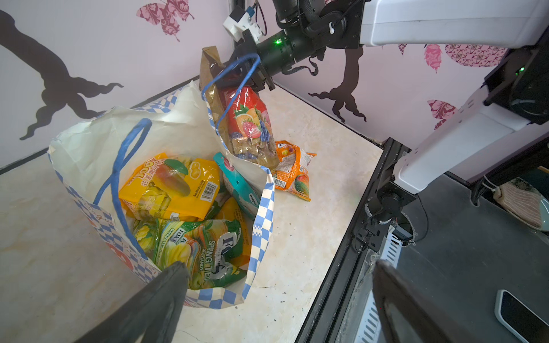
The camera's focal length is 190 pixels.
- the orange snack packet seen at (x=290, y=174) forward distance from tips along the gripper's axis: 34 cm
- fingertips to the green packet seen at (x=204, y=243) along approach axis: 18 cm
- L/R of the bag seen at (x=174, y=124) w.r.t. gripper: left
- the green packet seen at (x=204, y=243) side-to-side offset from the gripper axis: left by 12 cm
